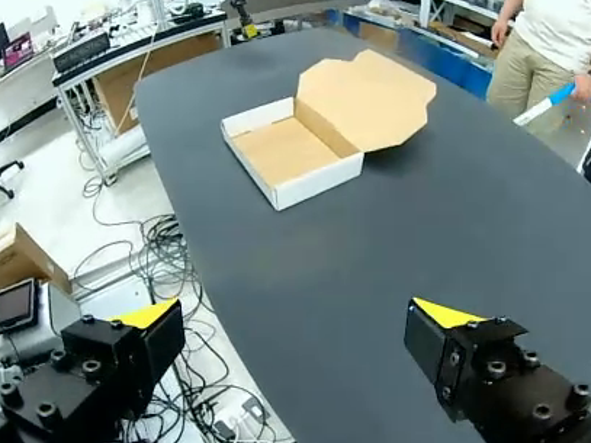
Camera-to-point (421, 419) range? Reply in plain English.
Close to 23.4 centimetres.

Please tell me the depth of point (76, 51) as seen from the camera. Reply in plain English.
102.6 centimetres from the camera.

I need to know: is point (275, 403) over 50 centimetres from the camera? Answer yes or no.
no

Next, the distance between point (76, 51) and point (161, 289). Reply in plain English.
It's about 121.1 centimetres.

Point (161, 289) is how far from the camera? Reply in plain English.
113.6 centimetres.

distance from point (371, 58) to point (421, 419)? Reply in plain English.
56.4 centimetres

